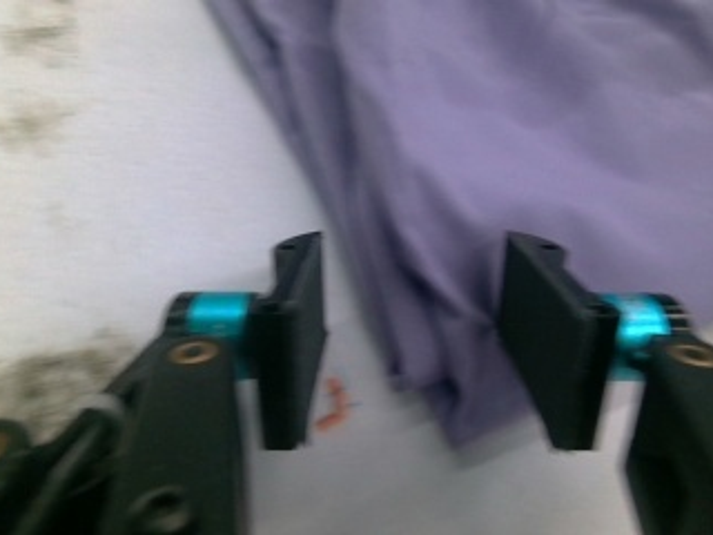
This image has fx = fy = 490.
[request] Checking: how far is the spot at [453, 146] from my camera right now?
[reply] 12.4cm
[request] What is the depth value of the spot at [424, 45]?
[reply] 14.2cm
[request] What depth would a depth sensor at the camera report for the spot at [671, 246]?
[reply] 12.0cm
